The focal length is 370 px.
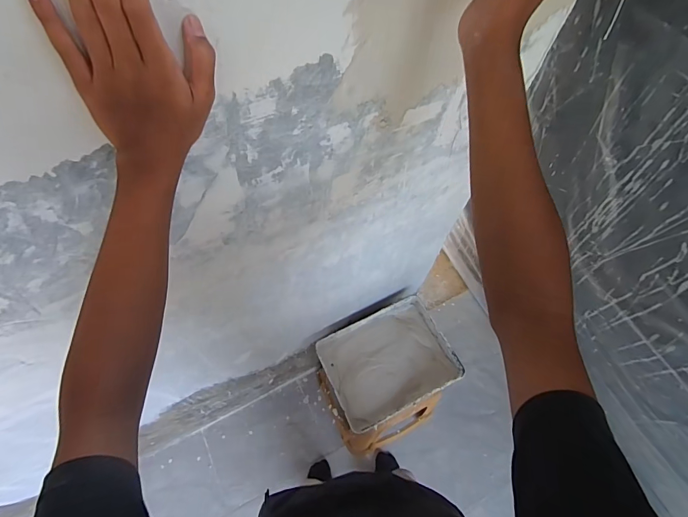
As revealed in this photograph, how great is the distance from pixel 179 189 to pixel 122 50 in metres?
0.178

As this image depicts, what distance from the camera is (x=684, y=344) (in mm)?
710

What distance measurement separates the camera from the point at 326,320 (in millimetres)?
1072

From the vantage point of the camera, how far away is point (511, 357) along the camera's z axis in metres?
0.355

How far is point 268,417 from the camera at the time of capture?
4.743ft

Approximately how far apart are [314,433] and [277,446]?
0.145 m

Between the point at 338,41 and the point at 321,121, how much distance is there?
93 millimetres

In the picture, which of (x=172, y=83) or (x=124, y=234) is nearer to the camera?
(x=172, y=83)

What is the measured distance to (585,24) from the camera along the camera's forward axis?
22.74 inches

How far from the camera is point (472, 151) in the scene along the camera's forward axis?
361 millimetres

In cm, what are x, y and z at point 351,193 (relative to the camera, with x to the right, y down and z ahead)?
(1.3, -10.4, 59.7)

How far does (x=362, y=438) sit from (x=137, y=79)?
134.5 cm

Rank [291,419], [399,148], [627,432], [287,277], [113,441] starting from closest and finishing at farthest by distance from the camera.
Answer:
1. [113,441]
2. [399,148]
3. [287,277]
4. [627,432]
5. [291,419]

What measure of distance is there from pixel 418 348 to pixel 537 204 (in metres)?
0.852

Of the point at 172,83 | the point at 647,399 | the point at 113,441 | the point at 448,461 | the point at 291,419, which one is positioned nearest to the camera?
the point at 172,83

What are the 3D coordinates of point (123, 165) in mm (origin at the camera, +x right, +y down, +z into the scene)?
(-194, -82, 330)

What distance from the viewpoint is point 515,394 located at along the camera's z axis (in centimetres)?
33.8

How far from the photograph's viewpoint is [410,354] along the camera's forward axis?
111.5 centimetres

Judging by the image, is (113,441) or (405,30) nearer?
(113,441)

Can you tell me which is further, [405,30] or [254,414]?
[254,414]

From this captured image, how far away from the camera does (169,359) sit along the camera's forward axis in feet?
2.571

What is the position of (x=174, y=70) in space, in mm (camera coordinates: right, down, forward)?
(-131, -145, 288)

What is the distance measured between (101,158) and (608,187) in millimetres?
810
